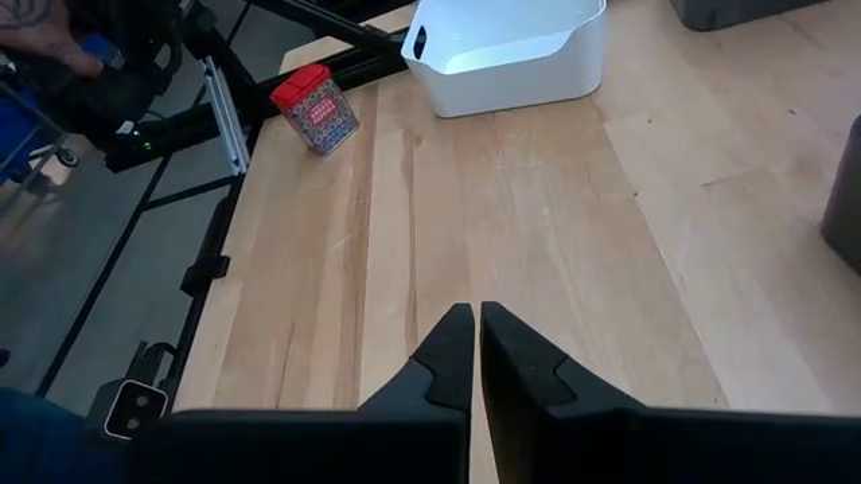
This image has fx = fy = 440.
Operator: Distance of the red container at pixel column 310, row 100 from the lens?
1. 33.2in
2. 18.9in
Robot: 2. 18.9in
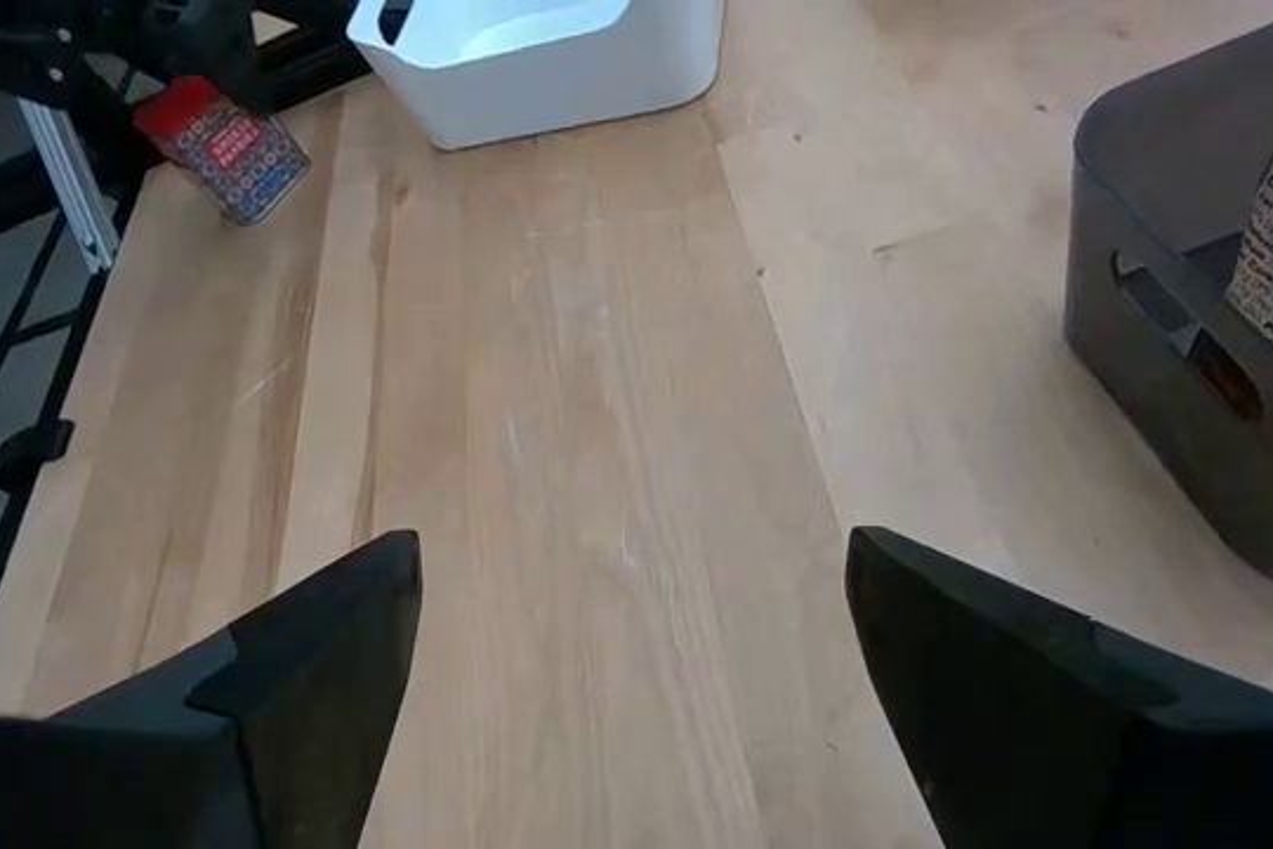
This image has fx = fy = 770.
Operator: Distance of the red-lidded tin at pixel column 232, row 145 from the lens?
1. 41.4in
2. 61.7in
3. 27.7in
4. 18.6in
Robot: 4. 18.6in
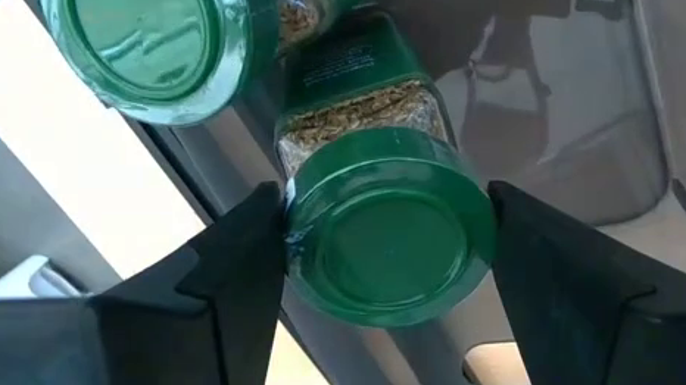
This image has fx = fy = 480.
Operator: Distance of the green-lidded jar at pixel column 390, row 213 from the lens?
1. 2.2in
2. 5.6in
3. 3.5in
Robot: 3. 3.5in
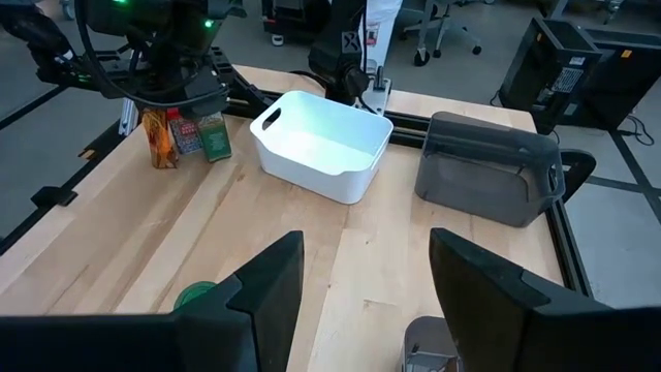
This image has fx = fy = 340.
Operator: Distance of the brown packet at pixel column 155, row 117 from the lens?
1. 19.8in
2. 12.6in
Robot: 1. 19.8in
